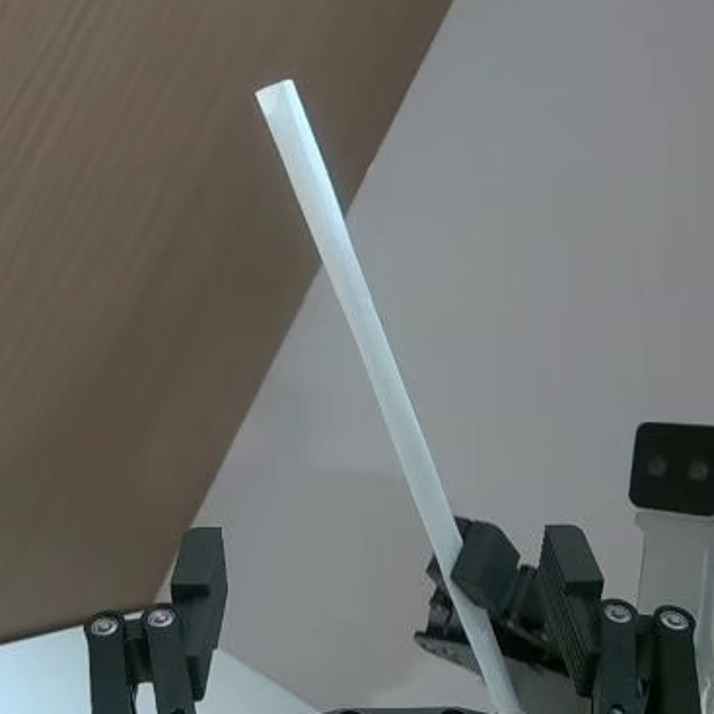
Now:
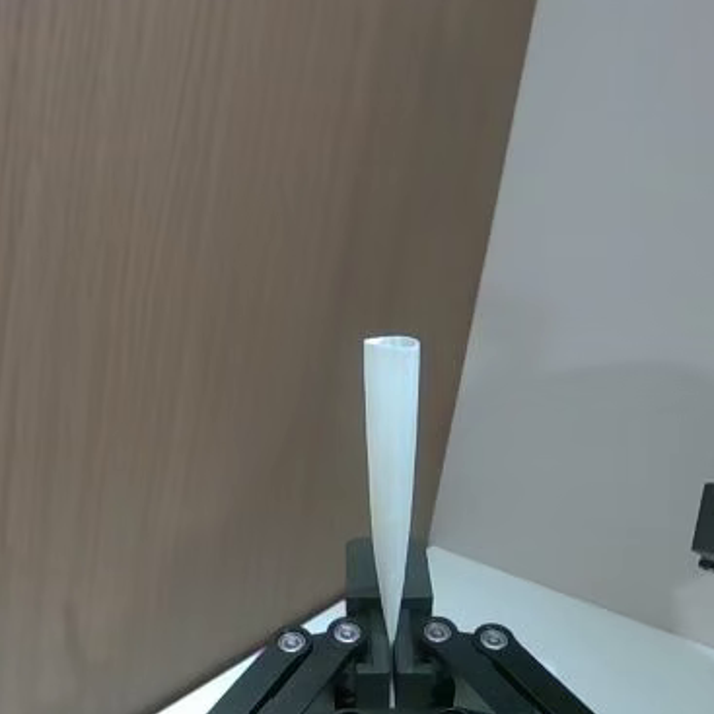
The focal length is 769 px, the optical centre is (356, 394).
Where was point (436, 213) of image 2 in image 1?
[242, 289]
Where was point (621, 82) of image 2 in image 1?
[430, 234]
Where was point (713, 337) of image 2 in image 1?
[453, 469]
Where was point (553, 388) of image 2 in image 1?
[308, 481]
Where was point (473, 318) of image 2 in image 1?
[253, 399]
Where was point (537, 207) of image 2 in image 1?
[336, 316]
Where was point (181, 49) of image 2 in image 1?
[37, 48]
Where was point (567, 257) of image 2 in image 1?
[349, 367]
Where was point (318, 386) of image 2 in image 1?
[79, 407]
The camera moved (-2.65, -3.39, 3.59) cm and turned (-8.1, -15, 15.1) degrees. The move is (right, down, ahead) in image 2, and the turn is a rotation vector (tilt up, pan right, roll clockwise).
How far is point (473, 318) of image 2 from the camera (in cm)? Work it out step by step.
Match in image 1: (253, 399)
Lens distortion: small
With the camera's turn undone = (253, 399) rotated by (8.1, 15, -15.1) degrees = (444, 291)
Disparity in x = 444 - 473 = -29 px
Pixels from centre = 444 - 356 = 88 px
Depth = (focal length * move right - pixels from centre * move ahead) / disparity = (769 * (-2.65) - 88 * 3.59) / (-29) = (-2037.85 - 315.92) / (-29) = -2353.77 / (-29) = 81.2 cm
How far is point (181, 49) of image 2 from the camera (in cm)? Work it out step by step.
Match in image 1: (37, 48)
Lens distortion: small
With the camera's turn undone = (37, 48) rotated by (8.1, 15, -15.1) degrees = (150, 16)
Disparity in y = 16 - 49 = -33 px
Pixels from centre = 16 - 394 = -378 px
Depth = (focal length * move down - pixels from centre * move ahead) / disparity = (769 * (-3.39) - (-378) * 3.59) / (-33) = (-2606.91 - (-1357.02)) / (-33) = -1249.89 / (-33) = 37.9 cm
